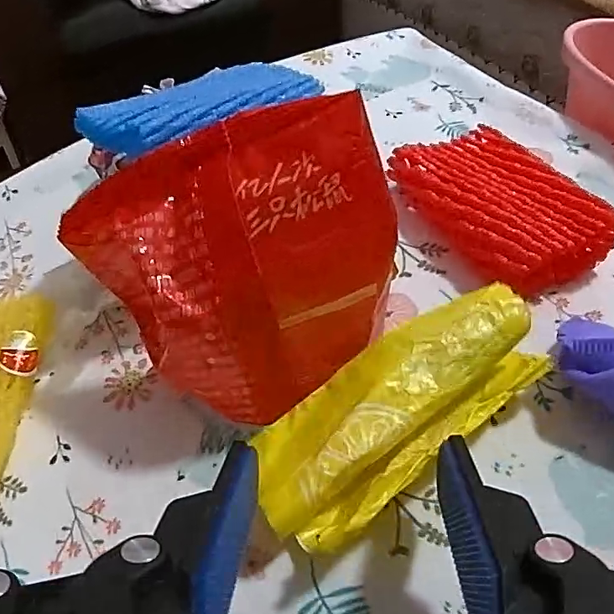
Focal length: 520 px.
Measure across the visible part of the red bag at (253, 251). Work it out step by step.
Actual size ≈ 8.0 cm
Edges: (141, 336), (379, 157)
Size in pixels = √((379 - 141)² + (336 - 157)²) = 298 px
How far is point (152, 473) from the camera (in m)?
0.147
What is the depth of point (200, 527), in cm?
8.6
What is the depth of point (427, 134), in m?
0.262
